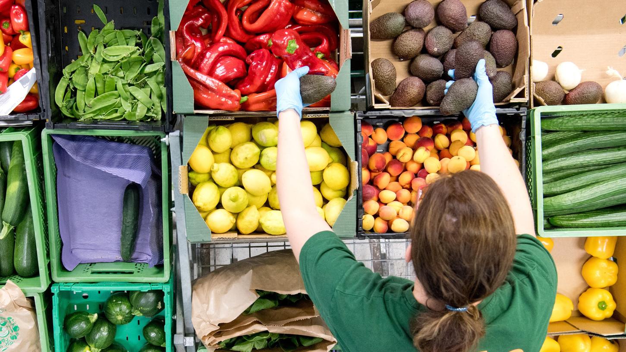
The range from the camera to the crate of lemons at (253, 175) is 1.28 metres.
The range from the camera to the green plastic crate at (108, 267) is 1.43 metres.
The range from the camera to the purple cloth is 1.43 metres.
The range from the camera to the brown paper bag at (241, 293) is 1.37 metres.
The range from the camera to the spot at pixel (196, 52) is 1.26 metres.
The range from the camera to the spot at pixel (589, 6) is 1.46 metres.
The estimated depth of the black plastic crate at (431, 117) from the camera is 1.45 metres.
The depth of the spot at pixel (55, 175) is 1.37 metres.
